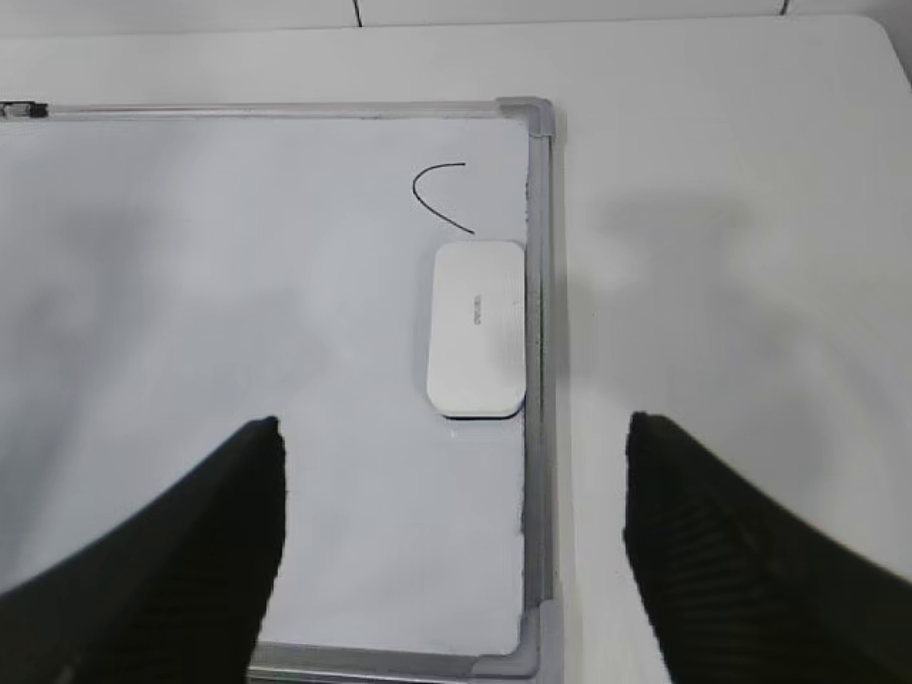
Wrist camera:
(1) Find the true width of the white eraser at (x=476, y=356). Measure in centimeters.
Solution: roughly 6.1 centimetres
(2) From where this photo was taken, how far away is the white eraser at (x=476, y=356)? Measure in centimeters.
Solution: roughly 43.9 centimetres
